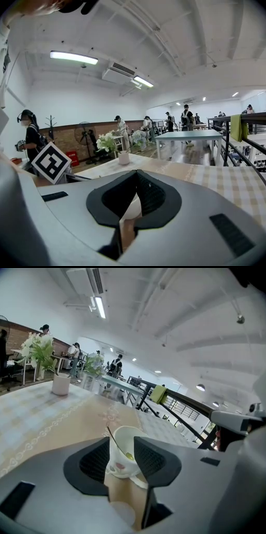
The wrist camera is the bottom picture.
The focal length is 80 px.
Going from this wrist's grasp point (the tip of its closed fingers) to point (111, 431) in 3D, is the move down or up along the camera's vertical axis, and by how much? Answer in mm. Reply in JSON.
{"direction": "down", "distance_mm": 57}

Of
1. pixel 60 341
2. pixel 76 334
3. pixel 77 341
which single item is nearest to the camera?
pixel 60 341

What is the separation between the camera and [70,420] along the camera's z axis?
0.648ft

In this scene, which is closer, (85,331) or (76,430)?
(76,430)

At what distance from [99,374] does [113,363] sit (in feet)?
8.893

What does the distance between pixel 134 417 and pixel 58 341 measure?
4.299m

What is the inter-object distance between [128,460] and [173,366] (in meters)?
5.240

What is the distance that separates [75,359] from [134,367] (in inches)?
157.69

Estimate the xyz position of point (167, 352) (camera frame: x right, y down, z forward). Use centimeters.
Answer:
(200.9, -267.0, 391.6)

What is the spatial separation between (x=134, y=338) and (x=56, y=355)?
383.1 cm

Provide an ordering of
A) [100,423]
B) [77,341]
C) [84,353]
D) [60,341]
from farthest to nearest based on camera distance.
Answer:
[84,353] > [77,341] > [60,341] > [100,423]

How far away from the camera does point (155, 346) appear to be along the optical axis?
3.752 m

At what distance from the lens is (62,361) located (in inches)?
113.61

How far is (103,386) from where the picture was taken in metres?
3.405

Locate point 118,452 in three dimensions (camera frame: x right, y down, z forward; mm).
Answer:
(-22, 87, 116)

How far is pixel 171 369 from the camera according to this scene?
14.107 feet

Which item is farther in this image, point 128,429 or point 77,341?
point 77,341

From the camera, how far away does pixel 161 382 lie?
5412 mm

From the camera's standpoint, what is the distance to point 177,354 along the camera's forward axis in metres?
3.922

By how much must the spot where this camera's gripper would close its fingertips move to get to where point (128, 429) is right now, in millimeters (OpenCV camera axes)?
(-1, 18, 74)

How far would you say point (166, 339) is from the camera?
304.0 centimetres

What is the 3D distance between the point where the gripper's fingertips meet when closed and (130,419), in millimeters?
297

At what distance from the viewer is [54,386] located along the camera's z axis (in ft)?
0.791

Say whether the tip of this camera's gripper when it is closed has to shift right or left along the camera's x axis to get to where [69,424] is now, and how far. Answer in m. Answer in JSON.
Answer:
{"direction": "left", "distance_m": 0.180}

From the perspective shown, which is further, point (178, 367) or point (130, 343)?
point (178, 367)

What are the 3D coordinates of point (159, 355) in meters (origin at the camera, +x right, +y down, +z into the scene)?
(1.539, -2.523, 3.952)

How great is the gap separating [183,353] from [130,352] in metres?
3.016
